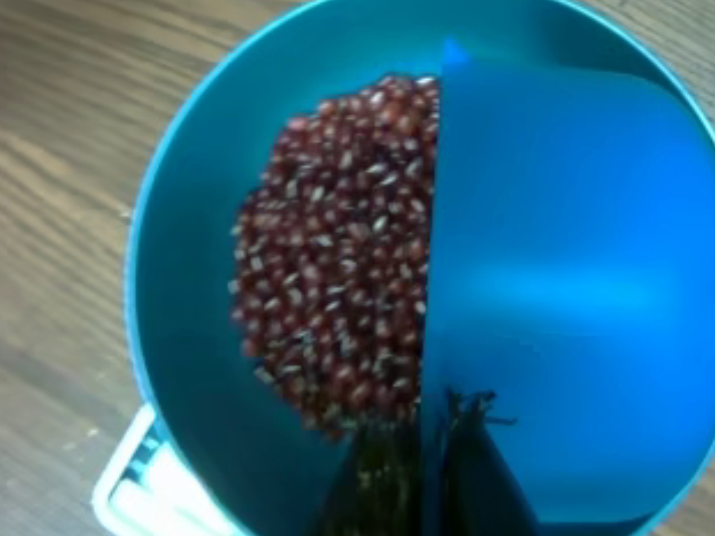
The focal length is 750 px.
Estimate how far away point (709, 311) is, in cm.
10.6
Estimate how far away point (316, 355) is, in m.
0.24
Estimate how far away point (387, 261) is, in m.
0.24
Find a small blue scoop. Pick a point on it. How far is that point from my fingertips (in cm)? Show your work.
Where the fingertips would meet: at (441, 452), depth ≈ 9.5 cm
Small blue scoop: at (582, 270), depth ≈ 10.2 cm
Ahead = object depth − fingertip depth = 10.2 − 9.5 = 0.7 cm
Right of the fingertips ≈ 1.9 cm
Down from the fingertips ≈ -2.2 cm
Total distance = √(ahead² + right² + down²) = √(0.7² + 1.9² + (-2.2)²) = 3.0 cm
